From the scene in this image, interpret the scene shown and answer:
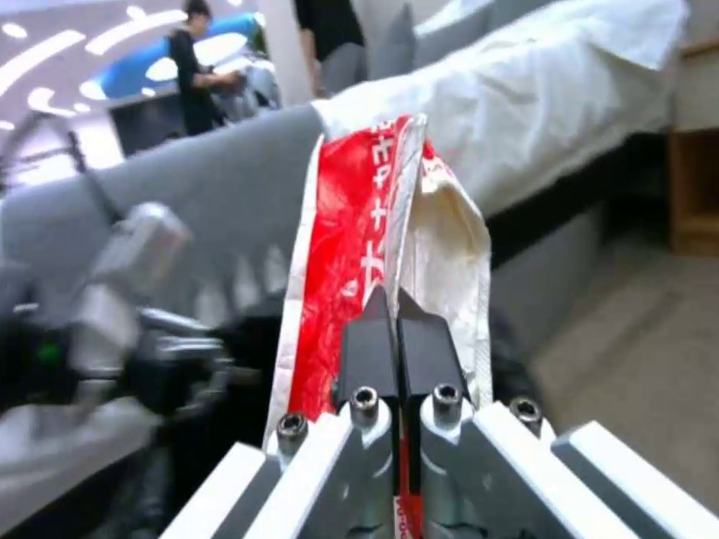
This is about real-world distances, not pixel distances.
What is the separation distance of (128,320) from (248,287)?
33.0 cm

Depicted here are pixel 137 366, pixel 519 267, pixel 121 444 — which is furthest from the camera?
pixel 519 267

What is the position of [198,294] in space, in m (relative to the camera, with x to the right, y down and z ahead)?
(-0.223, 0.026, 0.522)

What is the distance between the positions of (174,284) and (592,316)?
0.985 meters

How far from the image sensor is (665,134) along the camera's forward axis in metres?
1.080

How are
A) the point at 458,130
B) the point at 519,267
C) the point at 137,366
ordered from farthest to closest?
1. the point at 519,267
2. the point at 458,130
3. the point at 137,366

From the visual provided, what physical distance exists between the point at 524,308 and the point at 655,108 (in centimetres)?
54.1

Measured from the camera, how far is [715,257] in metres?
1.040

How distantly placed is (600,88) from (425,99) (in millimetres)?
506

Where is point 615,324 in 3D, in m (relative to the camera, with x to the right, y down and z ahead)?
(0.634, 0.102, 0.922)

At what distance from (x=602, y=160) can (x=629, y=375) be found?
470mm

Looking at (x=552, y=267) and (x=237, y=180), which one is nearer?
(x=237, y=180)

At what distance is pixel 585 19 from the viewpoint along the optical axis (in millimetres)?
940

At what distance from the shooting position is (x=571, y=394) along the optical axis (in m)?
0.777

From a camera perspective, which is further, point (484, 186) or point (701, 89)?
point (701, 89)

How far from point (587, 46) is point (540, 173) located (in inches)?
12.56

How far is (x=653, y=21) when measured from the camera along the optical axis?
841 mm

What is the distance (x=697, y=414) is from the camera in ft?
2.133

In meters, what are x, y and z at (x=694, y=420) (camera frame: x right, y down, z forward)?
(0.579, 0.196, 0.644)

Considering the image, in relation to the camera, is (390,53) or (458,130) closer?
(458,130)

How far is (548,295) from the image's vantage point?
95.2cm

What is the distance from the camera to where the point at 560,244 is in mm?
974

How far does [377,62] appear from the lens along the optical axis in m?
2.013
